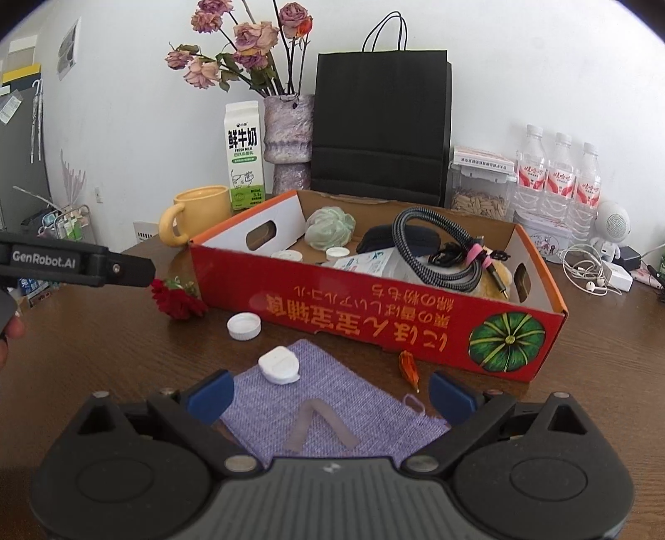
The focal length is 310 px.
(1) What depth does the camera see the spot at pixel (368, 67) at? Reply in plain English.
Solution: That's 43.6 centimeters.
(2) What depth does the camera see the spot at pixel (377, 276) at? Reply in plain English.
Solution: That's 21.2 centimeters.
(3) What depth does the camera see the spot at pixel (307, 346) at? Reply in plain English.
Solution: That's 24.9 centimeters.
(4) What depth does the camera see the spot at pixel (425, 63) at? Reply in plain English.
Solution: That's 38.4 centimeters.
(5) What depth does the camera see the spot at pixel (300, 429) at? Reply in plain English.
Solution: That's 18.2 centimeters.
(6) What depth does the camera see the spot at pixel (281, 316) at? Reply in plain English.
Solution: That's 26.9 centimeters.
